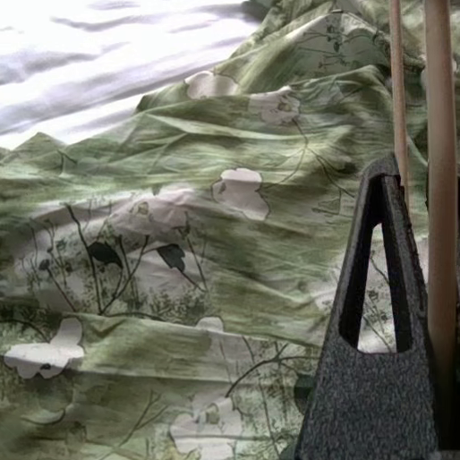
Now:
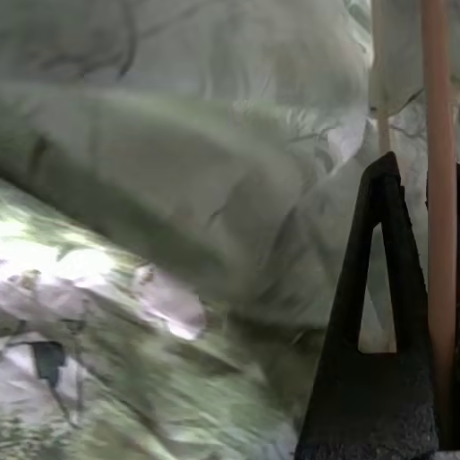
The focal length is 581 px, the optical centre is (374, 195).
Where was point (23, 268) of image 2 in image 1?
[135, 202]
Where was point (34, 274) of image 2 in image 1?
[144, 204]
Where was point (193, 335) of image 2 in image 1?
[262, 217]
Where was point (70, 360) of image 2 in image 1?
[186, 252]
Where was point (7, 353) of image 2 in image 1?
[143, 258]
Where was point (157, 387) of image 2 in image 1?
[251, 251]
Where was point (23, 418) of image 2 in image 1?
[169, 293]
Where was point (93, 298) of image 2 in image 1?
[190, 209]
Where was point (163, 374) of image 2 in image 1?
[252, 243]
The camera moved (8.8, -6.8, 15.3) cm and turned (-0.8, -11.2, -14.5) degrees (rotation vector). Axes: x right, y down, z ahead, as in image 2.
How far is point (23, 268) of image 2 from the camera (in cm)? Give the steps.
Same point in image 1: (135, 202)
Lens distortion: small
With the camera's turn undone = (135, 202) rotated by (0.8, 11.2, 14.5) degrees = (265, 151)
Parallax in x = 265 - 23 = 242 px
Pixels from centre = 265 - 374 = -109 px
Depth = (focal length × move right - pixels from centre × move ahead) / parallax = (581 × 8.8 - (-109) × 15.3) / 242 = (5112.8 - (-1667.7)) / 242 = 6780.5 / 242 = 28.0 cm
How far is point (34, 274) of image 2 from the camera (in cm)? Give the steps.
Same point in image 1: (144, 204)
Lens distortion: small
With the camera's turn undone = (144, 204) rotated by (0.8, 11.2, 14.5) degrees = (272, 155)
Parallax in x = 272 - 34 = 238 px
Pixels from centre = 272 - 374 = -102 px
Depth = (focal length × move right - pixels from centre × move ahead) / parallax = (581 × 8.8 - (-102) × 15.3) / 238 = (5112.8 - (-1560.6)) / 238 = 6673.4 / 238 = 28.0 cm
